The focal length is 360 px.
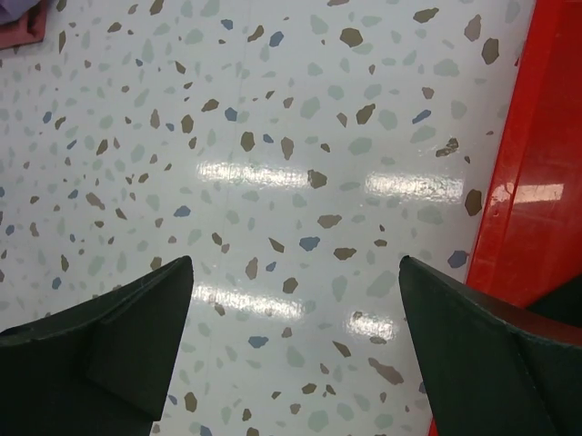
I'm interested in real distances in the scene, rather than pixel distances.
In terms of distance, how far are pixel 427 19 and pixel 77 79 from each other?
37.9 centimetres

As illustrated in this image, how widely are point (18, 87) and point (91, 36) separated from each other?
12.3 cm

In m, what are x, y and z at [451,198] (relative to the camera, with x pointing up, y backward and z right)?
(0.020, -0.281, 0.121)

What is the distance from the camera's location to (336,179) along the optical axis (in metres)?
0.310

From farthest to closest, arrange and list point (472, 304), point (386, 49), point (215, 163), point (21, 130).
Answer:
1. point (21, 130)
2. point (215, 163)
3. point (386, 49)
4. point (472, 304)

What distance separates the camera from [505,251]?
262 mm

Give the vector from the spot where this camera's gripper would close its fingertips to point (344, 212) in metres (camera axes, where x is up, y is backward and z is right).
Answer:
(0.028, -0.158, 0.041)

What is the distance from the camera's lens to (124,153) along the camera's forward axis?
0.382 m

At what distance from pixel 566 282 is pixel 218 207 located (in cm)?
28.8

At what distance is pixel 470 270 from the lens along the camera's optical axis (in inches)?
8.08

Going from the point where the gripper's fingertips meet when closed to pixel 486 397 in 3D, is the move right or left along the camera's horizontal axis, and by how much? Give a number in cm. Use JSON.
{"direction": "right", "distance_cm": 4.5}

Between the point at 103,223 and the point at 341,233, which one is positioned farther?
the point at 103,223

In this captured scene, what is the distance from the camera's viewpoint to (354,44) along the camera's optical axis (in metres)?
0.310

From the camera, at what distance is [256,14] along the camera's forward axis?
1.114ft

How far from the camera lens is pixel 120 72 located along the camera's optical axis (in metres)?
0.388

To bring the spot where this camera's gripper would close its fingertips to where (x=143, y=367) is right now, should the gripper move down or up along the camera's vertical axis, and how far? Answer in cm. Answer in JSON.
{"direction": "down", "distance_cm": 2.4}

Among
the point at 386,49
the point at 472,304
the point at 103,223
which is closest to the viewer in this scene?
the point at 472,304

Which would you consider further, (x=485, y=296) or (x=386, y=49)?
(x=386, y=49)

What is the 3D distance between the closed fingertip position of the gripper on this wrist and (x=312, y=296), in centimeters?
17.0

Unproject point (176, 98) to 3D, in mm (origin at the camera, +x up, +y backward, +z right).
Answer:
(128, -364, -124)

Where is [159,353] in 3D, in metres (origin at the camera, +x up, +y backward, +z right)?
(-0.042, -0.114, -0.045)

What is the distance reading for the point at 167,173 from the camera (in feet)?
1.194

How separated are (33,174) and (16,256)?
0.332 feet

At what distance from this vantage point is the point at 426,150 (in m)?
0.288

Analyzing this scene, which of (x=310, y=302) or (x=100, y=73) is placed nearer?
(x=310, y=302)

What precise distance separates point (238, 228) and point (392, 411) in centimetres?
20.5

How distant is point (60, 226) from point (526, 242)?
0.465 meters
